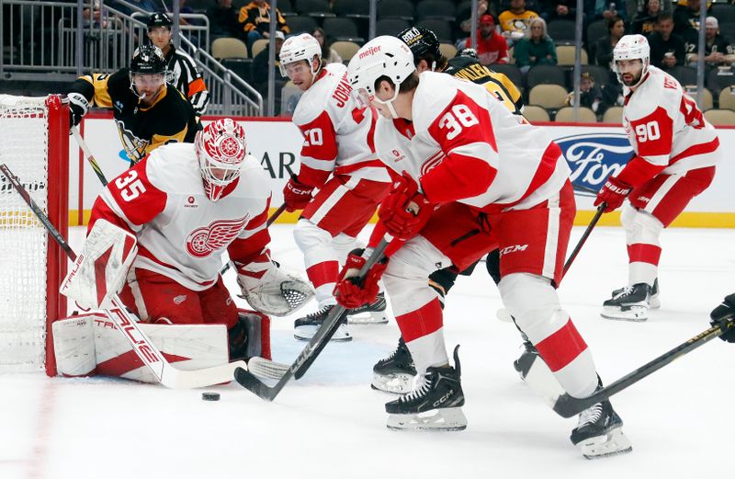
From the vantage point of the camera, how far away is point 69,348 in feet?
20.9

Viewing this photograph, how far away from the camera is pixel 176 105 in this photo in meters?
8.87

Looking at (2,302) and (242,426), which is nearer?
(242,426)

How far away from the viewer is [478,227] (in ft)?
18.9

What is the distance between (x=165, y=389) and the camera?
636 centimetres

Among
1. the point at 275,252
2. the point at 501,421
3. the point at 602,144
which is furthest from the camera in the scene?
the point at 602,144

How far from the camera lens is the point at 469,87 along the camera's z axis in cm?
539

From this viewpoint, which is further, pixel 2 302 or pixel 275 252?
pixel 275 252

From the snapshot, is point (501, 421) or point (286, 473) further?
point (501, 421)

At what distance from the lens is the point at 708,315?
9578 mm

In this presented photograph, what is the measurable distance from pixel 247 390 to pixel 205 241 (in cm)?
49

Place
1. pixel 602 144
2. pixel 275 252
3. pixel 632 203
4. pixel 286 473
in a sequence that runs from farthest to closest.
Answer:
pixel 602 144 → pixel 275 252 → pixel 632 203 → pixel 286 473

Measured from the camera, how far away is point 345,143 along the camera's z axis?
324 inches

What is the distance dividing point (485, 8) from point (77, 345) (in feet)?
34.2

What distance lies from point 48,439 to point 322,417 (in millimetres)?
894

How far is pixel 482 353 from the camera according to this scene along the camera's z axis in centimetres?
782

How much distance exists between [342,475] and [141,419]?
0.97m

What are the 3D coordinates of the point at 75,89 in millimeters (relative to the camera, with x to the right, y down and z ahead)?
(-1197, -614, 8617)

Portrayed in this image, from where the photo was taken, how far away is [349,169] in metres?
8.27

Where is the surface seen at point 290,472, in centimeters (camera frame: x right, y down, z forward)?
(-18, 55, 497)

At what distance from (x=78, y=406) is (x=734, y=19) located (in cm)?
1190

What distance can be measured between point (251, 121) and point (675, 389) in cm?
864

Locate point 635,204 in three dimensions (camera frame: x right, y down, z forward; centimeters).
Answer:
(124, -16, 969)
